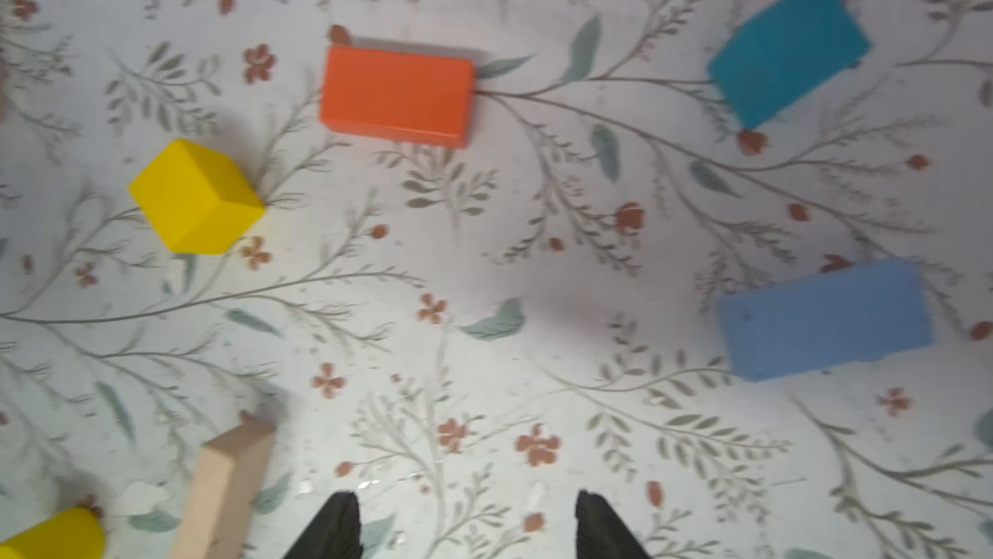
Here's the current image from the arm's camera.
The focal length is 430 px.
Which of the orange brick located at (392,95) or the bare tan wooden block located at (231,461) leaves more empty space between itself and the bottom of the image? The orange brick.
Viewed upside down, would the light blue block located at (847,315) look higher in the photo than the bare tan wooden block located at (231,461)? No.
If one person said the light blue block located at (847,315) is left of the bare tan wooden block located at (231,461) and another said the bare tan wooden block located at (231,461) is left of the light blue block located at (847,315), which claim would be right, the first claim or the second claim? The second claim.
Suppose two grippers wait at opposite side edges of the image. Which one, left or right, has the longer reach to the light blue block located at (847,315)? Left.
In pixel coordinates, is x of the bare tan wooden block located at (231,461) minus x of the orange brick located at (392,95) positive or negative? Negative.
